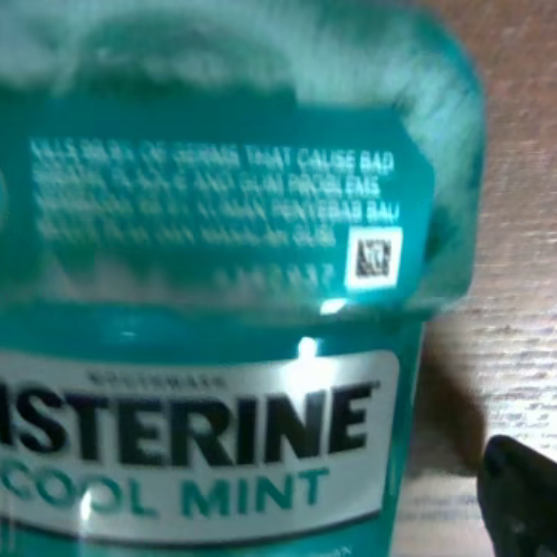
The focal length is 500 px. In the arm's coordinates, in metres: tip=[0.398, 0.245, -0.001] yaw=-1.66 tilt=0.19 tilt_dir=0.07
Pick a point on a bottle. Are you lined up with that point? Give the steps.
Bottle: at (166, 177)
Going straight down, the gripper lands at: (238, 442)
Gap right in the image ≈ -0.007 m
Gap up in the image ≈ 0.054 m
Image right, in the arm's axes = (cos(yaw), sin(yaw)) = (cos(-1.66), sin(-1.66)) = (-0.089, -0.996)
Image up, in the arm's axes = (-sin(yaw), cos(yaw)) = (0.996, -0.089)
Move = gap right * image right + gap up * image up = -0.007 * (-0.089, -0.996) + 0.054 * (0.996, -0.089) = (0.054, 0.002) m
New position = tip + move = (0.398, 0.245) + (0.054, 0.002) = (0.452, 0.247) m
Length of the move = sqrt(0.054^2 + 0.002^2) = 0.054 m
Lined up (within 0.02 m)? 0.054 >= 0.02, so no
